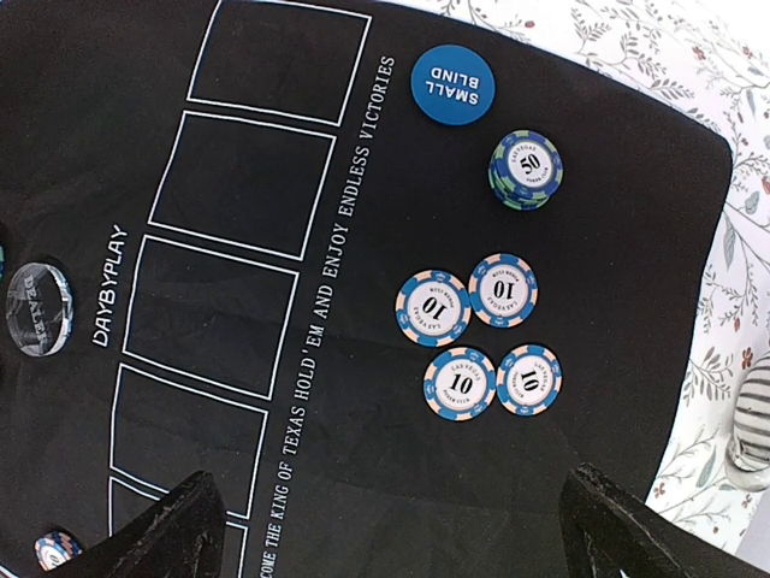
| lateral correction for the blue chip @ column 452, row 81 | right |
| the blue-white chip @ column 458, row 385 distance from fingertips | 12.4 cm |
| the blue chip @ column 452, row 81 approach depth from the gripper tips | 17.7 cm |
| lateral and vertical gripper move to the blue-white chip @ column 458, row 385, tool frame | 3.7 cm to the right, 5.0 cm down |
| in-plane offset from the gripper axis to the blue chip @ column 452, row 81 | 3.7 cm to the right, 10.3 cm up |
